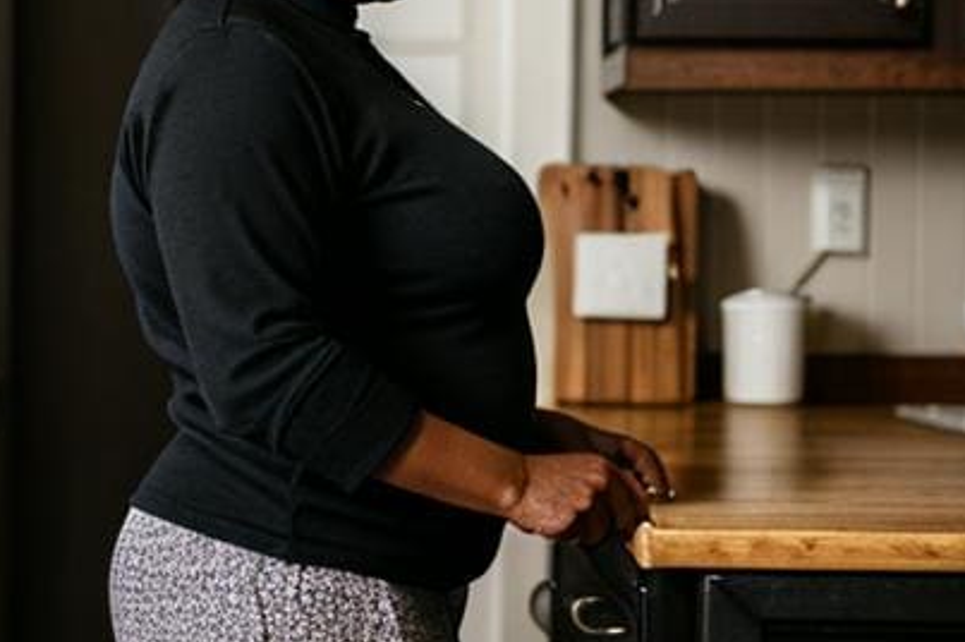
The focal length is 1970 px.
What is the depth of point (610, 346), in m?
2.715
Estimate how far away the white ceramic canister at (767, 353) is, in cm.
267.0
